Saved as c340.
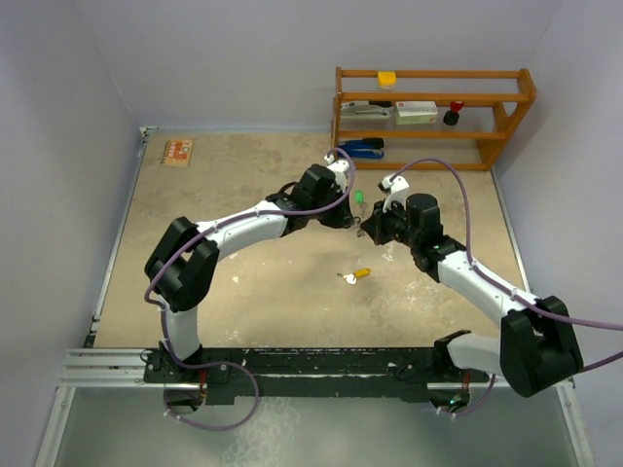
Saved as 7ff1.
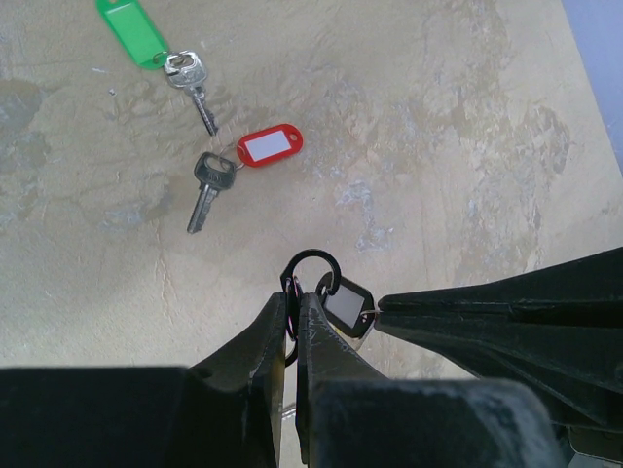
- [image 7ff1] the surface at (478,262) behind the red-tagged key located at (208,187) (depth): 11.3 centimetres
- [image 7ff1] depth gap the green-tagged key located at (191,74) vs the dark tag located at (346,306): 7.3 centimetres
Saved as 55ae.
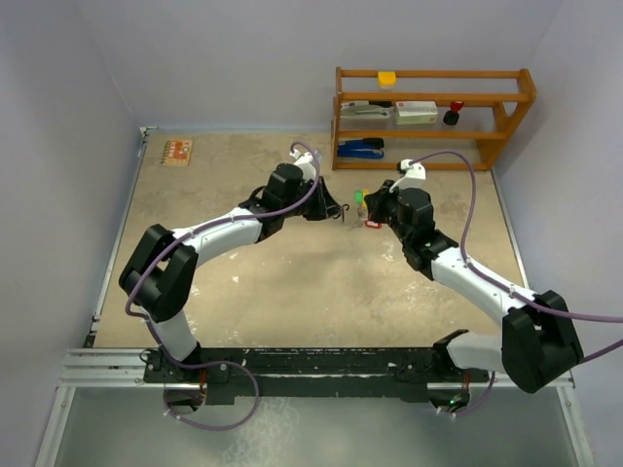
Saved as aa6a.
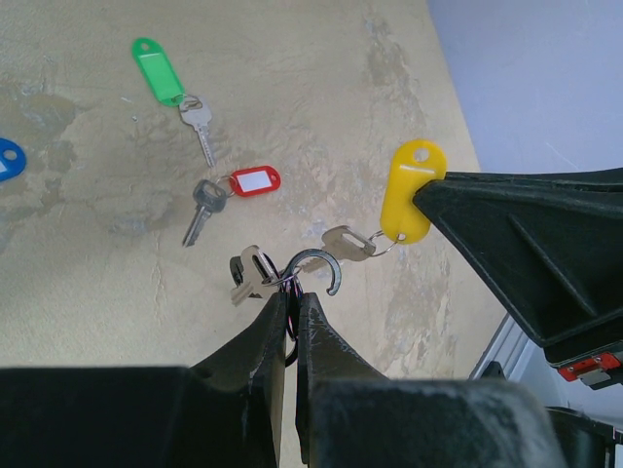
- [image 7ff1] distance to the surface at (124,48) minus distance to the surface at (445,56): -11.6 centimetres
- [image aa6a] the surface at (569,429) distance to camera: 37.8 centimetres
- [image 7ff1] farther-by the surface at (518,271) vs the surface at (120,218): 16.1 centimetres
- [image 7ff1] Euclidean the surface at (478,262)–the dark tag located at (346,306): 23.6 centimetres
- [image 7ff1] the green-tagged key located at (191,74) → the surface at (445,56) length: 22.2 centimetres
